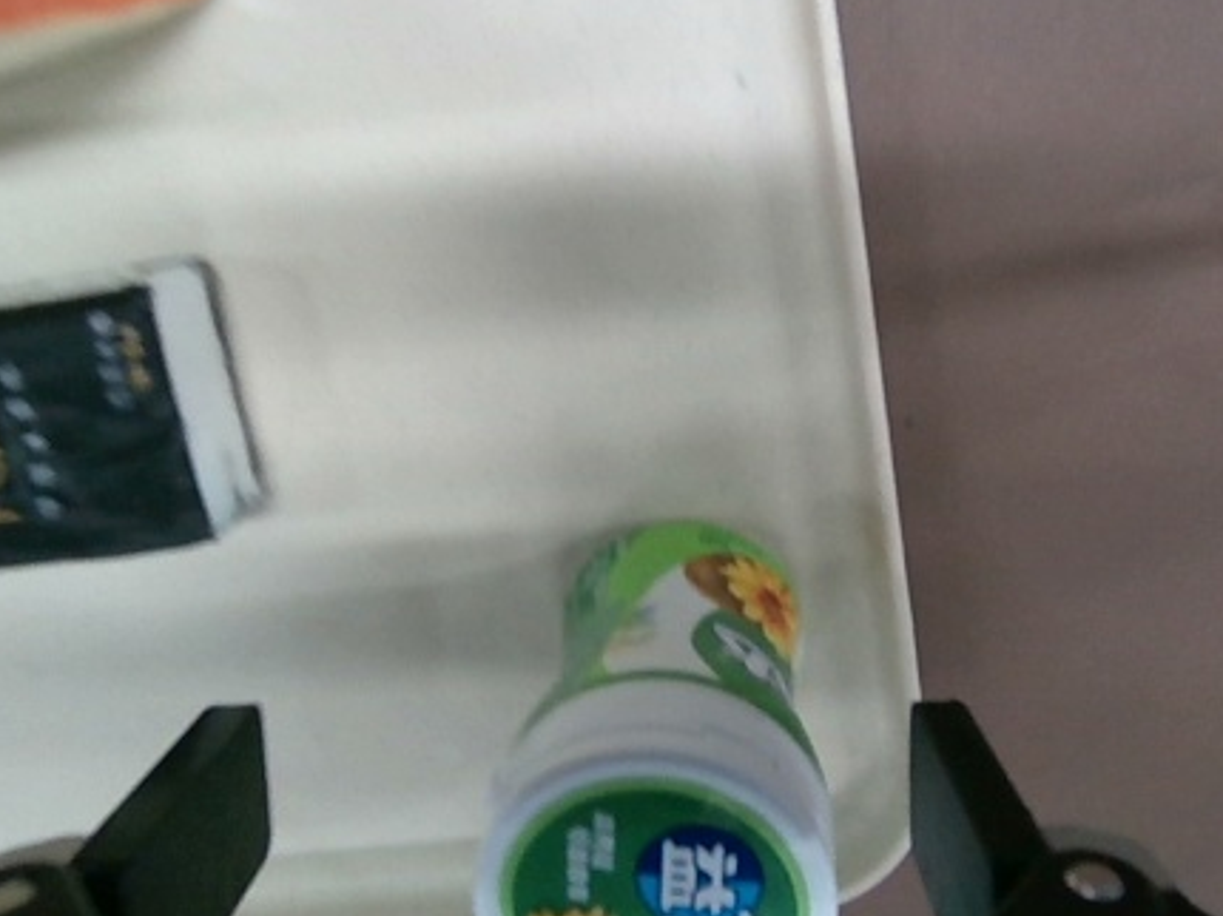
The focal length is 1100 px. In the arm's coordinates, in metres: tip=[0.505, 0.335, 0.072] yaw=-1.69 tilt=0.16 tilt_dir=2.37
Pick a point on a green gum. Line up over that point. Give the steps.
Green gum: at (666, 792)
Where the gripper would land: (602, 698)
Gap right in the picture ~ 0.010 m
Gap up in the picture ~ -0.008 m
Picture right, in the arm's axes = (cos(yaw), sin(yaw)) = (cos(-1.69), sin(-1.69)) = (-0.119, -0.993)
Picture up, in the arm's axes = (-sin(yaw), cos(yaw)) = (0.993, -0.119)
Move = gap right * picture right + gap up * picture up = 0.010 * (-0.119, -0.993) + (-0.008) * (0.993, -0.119) = (-0.009, -0.009) m
New position = tip + move = (0.505, 0.335) + (-0.009, -0.009) = (0.496, 0.326) m
Distance to move = sqrt((-0.009)**2 + (-0.009)**2) = 0.013 m
Already lined up (within 0.02 m)? 0.013 < 0.02, so yes
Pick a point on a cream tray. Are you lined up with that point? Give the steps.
Cream tray: at (598, 83)
Where the gripper would land: (602, 698)
Gap right in the picture ~ -0.010 m
Gap up in the picture ~ 0.085 m
Picture right, in the arm's axes = (cos(yaw), sin(yaw)) = (cos(-1.69), sin(-1.69)) = (-0.119, -0.993)
Picture up, in the arm's axes = (-sin(yaw), cos(yaw)) = (0.993, -0.119)
Move = gap right * picture right + gap up * picture up = -0.010 * (-0.119, -0.993) + 0.085 * (0.993, -0.119) = (0.086, 0.000) m
New position = tip + move = (0.505, 0.335) + (0.086, 0.000) = (0.591, 0.335) m
Distance to move = sqrt(0.086**2 + 0.000**2) = 0.086 m
Lined up (within 0.02 m)? 0.086 >= 0.02, so no
